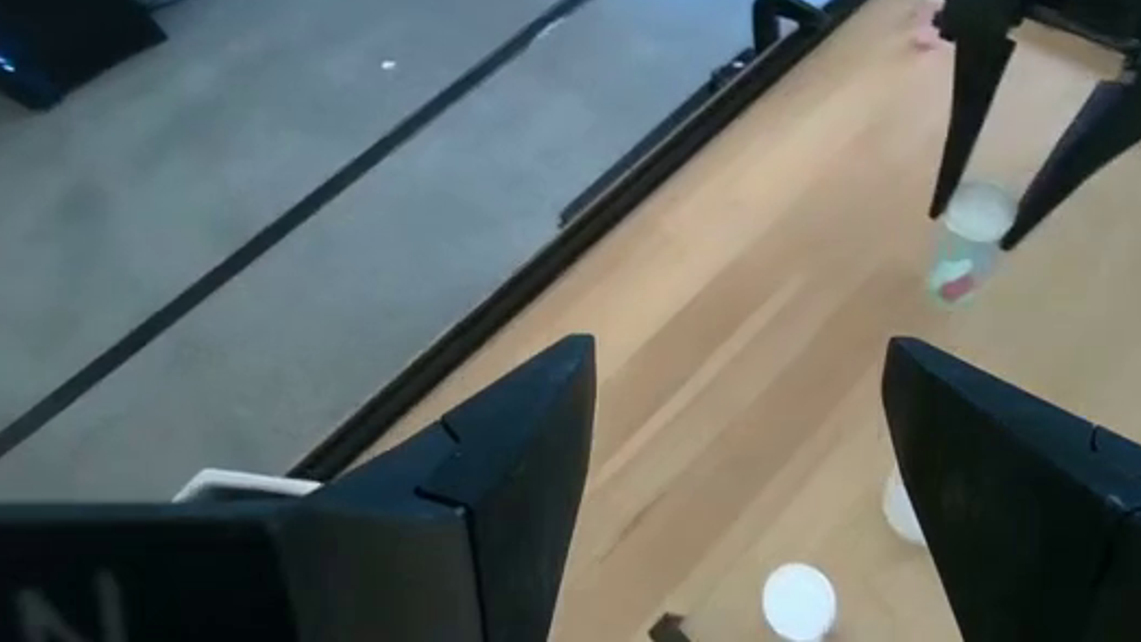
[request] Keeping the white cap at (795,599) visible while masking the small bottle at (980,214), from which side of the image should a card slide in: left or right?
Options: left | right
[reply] right
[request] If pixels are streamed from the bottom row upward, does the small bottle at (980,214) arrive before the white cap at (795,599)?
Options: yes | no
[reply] no
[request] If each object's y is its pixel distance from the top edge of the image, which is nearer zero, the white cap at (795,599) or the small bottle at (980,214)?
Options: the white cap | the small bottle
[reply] the small bottle
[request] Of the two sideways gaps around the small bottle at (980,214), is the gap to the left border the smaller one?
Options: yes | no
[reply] no
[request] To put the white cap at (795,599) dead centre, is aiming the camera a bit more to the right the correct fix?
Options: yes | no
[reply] yes
